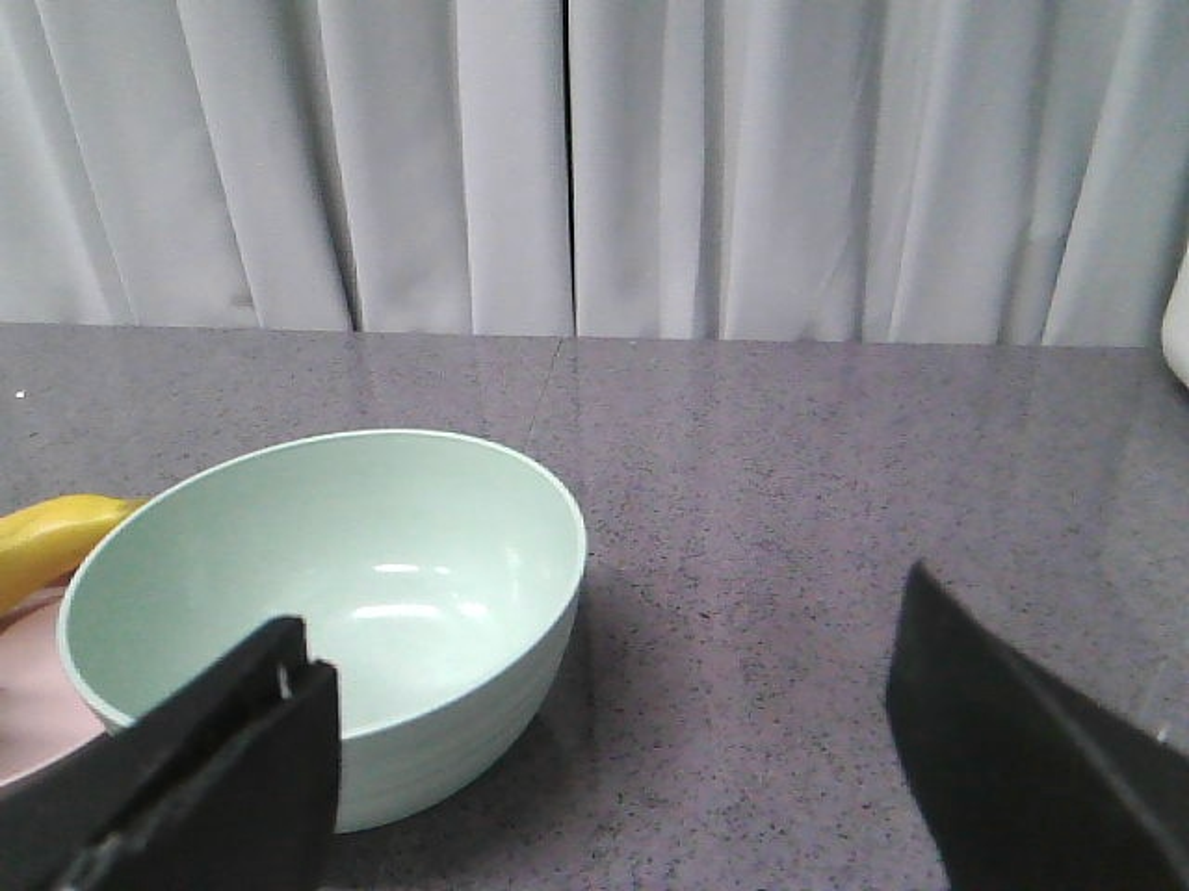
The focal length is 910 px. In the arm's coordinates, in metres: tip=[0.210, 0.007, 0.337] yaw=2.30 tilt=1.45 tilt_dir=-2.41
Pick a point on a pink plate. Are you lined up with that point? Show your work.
Pink plate: pixel (47, 723)
Spot straight below the gripper: below the picture
Offset right in the picture ≈ -0.259 m
Offset up in the picture ≈ 0.215 m
Picture right, in the arm's axes = (cos(yaw), sin(yaw)) = (cos(2.30), sin(2.30)) = (-0.666, 0.746)
Picture up, in the arm's axes = (-sin(yaw), cos(yaw)) = (-0.746, -0.666)
Move = offset right × picture right + offset up × picture up = -0.259 × (-0.666, 0.746) + 0.215 × (-0.746, -0.666) = (0.012, -0.336) m
New position = tip + move = (0.210, 0.007) + (0.012, -0.336) = (0.222, -0.329) m
Length of the move = √(0.012² + (-0.336)²) = 0.336 m
Lined up (within 0.02 m)? 0.336 ≥ 0.02, so no
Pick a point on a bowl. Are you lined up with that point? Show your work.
Bowl: pixel (428, 548)
Spot straight below the gripper: below the picture
Offset right in the picture ≈ -0.095 m
Offset up in the picture ≈ 0.287 m
Picture right, in the arm's axes = (cos(yaw), sin(yaw)) = (cos(2.30), sin(2.30)) = (-0.666, 0.746)
Picture up, in the arm's axes = (-sin(yaw), cos(yaw)) = (-0.746, -0.666)
Move = offset right × picture right + offset up × picture up = -0.095 × (-0.666, 0.746) + 0.287 × (-0.746, -0.666) = (-0.151, -0.262) m
New position = tip + move = (0.210, 0.007) + (-0.151, -0.262) = (0.059, -0.255) m
Length of the move = √((-0.151)² + (-0.262)²) = 0.302 m
Lined up (within 0.02 m)? 0.302 ≥ 0.02, so no
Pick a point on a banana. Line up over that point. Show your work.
Banana: pixel (47, 537)
Spot straight below the gripper: below the picture
Offset right in the picture ≈ -0.287 m
Offset up in the picture ≈ 0.297 m
Picture right, in the arm's axes = (cos(yaw), sin(yaw)) = (cos(2.30), sin(2.30)) = (-0.666, 0.746)
Picture up, in the arm's axes = (-sin(yaw), cos(yaw)) = (-0.746, -0.666)
Move = offset right × picture right + offset up × picture up = -0.287 × (-0.666, 0.746) + 0.297 × (-0.746, -0.666) = (-0.030, -0.412) m
New position = tip + move = (0.210, 0.007) + (-0.030, -0.412) = (0.180, -0.405) m
Length of the move = √((-0.030)² + (-0.412)²) = 0.413 m
Lined up before moving (within 0.02 m)? 0.413 ≥ 0.02, so no
